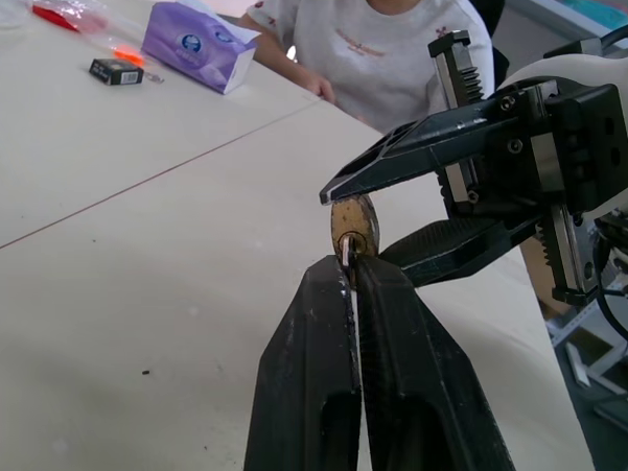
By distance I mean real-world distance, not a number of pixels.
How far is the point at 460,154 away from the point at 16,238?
23.0 centimetres

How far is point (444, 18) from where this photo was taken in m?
0.793

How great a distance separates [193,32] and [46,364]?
43.8cm

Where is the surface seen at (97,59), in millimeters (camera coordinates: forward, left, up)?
(408, 218, 179)

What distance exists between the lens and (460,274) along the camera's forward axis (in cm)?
13.2

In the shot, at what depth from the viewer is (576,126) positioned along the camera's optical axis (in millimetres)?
122

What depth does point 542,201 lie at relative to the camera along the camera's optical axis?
13.7 cm

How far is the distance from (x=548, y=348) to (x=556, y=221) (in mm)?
299

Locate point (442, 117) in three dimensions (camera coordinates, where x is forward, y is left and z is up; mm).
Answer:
(121, -38, 35)

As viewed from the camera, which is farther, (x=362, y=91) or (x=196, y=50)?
(x=362, y=91)

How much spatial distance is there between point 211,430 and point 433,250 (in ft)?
0.429

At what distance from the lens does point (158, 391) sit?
0.615ft

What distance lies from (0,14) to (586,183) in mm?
521

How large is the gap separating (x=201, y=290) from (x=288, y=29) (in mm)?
817

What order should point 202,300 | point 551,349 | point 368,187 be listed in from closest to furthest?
point 368,187 < point 202,300 < point 551,349

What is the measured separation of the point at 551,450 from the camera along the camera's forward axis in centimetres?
27.5

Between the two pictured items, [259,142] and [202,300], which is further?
[259,142]

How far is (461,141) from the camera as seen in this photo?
0.397 ft

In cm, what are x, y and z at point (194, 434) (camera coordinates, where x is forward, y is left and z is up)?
(17.9, 5.3, -8.9)

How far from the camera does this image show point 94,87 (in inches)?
15.40

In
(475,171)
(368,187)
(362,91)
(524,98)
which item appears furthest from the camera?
(362,91)

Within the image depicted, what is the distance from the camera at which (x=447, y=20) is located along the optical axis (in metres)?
0.794
